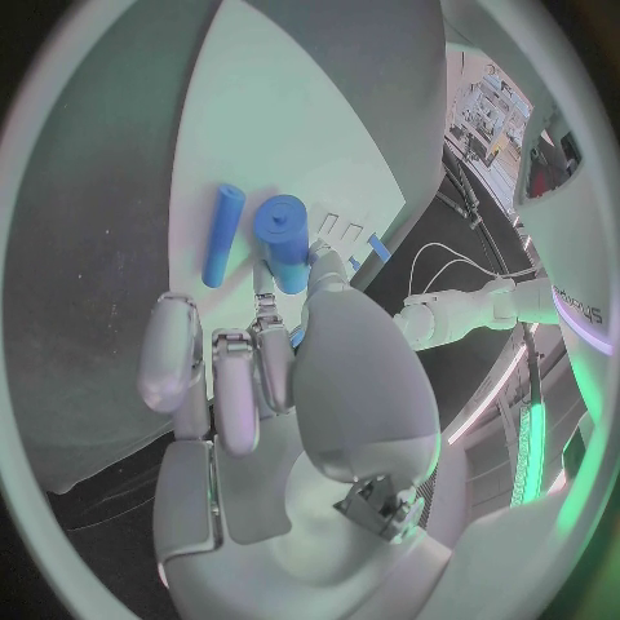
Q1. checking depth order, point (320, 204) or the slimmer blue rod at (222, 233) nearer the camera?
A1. slimmer blue rod at (222, 233)

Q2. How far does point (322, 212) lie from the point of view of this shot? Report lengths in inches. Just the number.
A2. 5.6

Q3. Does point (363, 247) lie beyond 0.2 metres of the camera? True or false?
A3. True.

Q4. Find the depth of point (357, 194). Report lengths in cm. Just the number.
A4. 16.8

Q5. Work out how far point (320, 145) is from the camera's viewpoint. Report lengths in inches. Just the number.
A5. 3.8

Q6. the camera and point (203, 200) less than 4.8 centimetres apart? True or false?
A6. False.

